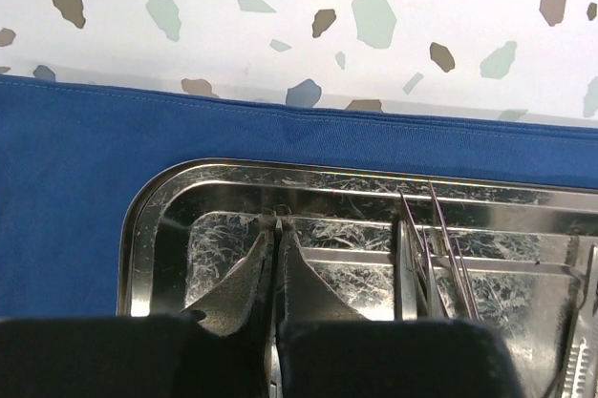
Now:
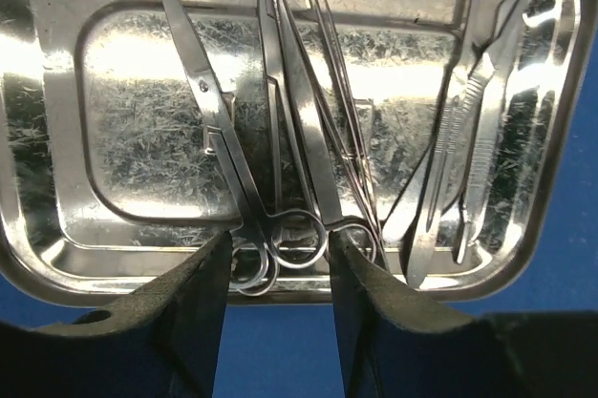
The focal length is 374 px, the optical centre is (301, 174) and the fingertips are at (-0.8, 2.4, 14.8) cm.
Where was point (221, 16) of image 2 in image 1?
[359, 264]
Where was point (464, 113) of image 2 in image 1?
[590, 354]
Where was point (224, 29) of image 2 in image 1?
[362, 275]
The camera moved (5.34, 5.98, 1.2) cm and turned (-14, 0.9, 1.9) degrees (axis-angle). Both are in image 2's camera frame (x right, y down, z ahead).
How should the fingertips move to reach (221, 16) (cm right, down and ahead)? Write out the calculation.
Match in image 1: (359, 264)
Lens distortion: small
With the camera's turn undone = (359, 264) rotated by (14, -0.9, -1.9) degrees = (353, 169)
Parallax in y = 169 - 16 = 153 px
Pixels from centre = 169 - 174 = -5 px
Depth = (focal length * move down - pixels from centre * move ahead) / parallax = (374 * 5.98 - (-5) * 1.2) / 153 = (2236.52 - (-6)) / 153 = 2242.52 / 153 = 14.7 cm
Right of the camera = (x - centre x) * depth / focal length = (221 - 301) * 14.7 / 374 = -3.1 cm
Down from the camera = (y - centre y) * depth / focal length = (16 - 174) * 14.7 / 374 = -6.2 cm
From the fingertips = (right, down, depth) - fingertips = (-3.1, -6.2, 14.7) - (-0.8, 2.4, 14.8) = (-2.3, -8.6, -0.1) cm
Between the fingers? no
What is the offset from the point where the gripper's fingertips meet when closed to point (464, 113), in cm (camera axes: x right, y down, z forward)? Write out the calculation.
Match in image 1: (590, 354)
Lens distortion: small
With the camera's turn undone = (590, 354) rotated by (14, -0.9, -1.9) degrees = (563, 242)
Parallax in y = 242 - 113 = 129 px
Pixels from centre = 242 - 174 = 68 px
Depth = (focal length * move down - pixels from centre * move ahead) / parallax = (374 * 5.98 - 68 * 1.2) / 129 = (2236.52 - 81.6) / 129 = 2154.92 / 129 = 16.7 cm
Right of the camera = (x - centre x) * depth / focal length = (464 - 301) * 16.7 / 374 = 7.3 cm
Down from the camera = (y - centre y) * depth / focal length = (113 - 174) * 16.7 / 374 = -2.7 cm
From the fingertips = (right, down, depth) - fingertips = (7.3, -2.7, 16.7) - (-0.8, 2.4, 14.8) = (8.1, -5.1, 1.9) cm
Between the fingers? no
